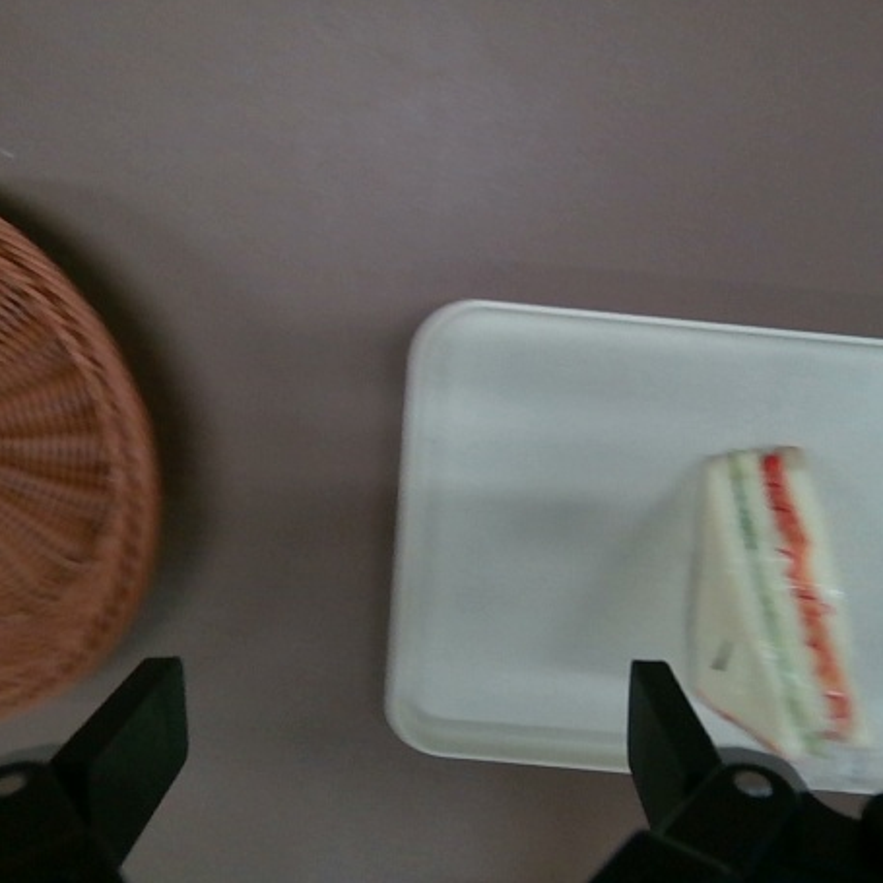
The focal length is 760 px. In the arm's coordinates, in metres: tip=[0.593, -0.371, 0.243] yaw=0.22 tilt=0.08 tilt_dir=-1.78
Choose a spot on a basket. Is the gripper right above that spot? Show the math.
Basket: at (0, 466)
Where the gripper would land: (458, 418)
Gap right in the image ≈ -0.243 m
Gap up in the image ≈ -0.024 m
Image right, in the arm's axes = (cos(yaw), sin(yaw)) = (cos(0.22), sin(0.22)) = (0.976, 0.218)
Image up, in the arm's axes = (-sin(yaw), cos(yaw)) = (-0.218, 0.976)
Move = gap right · image right + gap up · image up = -0.243 · (0.976, 0.218) + (-0.024) · (-0.218, 0.976) = (-0.232, -0.076) m
Target = tip + move = (0.593, -0.371) + (-0.232, -0.076) = (0.361, -0.447) m
Distance to move = √((-0.232)² + (-0.076)²) = 0.244 m
Lined up (within 0.02 m)? 0.244 ≥ 0.02, so no
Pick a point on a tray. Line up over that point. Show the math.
Tray: at (561, 427)
Where the gripper would land: (458, 418)
Gap right in the image ≈ 0.054 m
Gap up in the image ≈ -0.006 m
Image right, in the arm's axes = (cos(yaw), sin(yaw)) = (cos(0.22), sin(0.22)) = (0.976, 0.218)
Image up, in the arm's axes = (-sin(yaw), cos(yaw)) = (-0.218, 0.976)
Move = gap right · image right + gap up · image up = 0.054 · (0.976, 0.218) + (-0.006) · (-0.218, 0.976) = (0.054, 0.006) m
Target = tip + move = (0.593, -0.371) + (0.054, 0.006) = (0.647, -0.365) m
Distance to move = √(0.054² + 0.006²) = 0.054 m
Lined up already (within 0.02 m)? 0.054 ≥ 0.02, so no
